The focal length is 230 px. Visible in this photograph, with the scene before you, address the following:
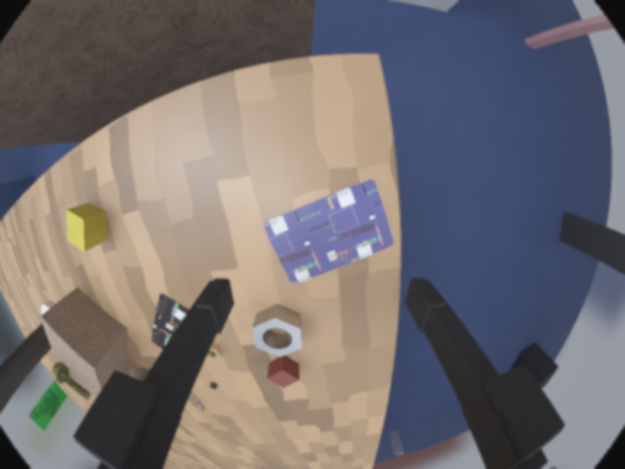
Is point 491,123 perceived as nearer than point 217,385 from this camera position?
No

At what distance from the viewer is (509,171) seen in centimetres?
103.9

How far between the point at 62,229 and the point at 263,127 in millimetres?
270

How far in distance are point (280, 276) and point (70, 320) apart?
257mm

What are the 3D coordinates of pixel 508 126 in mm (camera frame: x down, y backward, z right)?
(-689, -948, 1249)

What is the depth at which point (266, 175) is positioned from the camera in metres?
0.150

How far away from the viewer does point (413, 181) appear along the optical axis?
1055 mm

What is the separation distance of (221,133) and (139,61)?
0.567m

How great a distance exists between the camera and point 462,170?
1.039m

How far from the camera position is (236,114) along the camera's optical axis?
0.136m

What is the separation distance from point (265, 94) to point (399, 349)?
5.600 feet

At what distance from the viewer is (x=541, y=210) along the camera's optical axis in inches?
44.39

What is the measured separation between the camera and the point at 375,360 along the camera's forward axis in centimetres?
20.9

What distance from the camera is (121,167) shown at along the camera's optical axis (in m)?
0.140

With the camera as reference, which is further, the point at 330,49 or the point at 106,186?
the point at 330,49

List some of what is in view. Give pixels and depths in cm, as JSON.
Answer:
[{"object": "block", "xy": [86, 226], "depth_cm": 12.5}, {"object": "cube", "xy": [283, 371], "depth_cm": 17.9}, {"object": "box", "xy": [92, 338], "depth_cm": 14.4}, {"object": "nut", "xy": [272, 338], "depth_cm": 18.2}, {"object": "card", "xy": [330, 232], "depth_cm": 16.3}]

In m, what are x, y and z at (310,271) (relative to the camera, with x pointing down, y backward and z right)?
(0.028, -0.172, -0.001)

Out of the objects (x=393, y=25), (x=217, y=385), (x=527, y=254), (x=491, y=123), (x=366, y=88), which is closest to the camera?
(x=366, y=88)
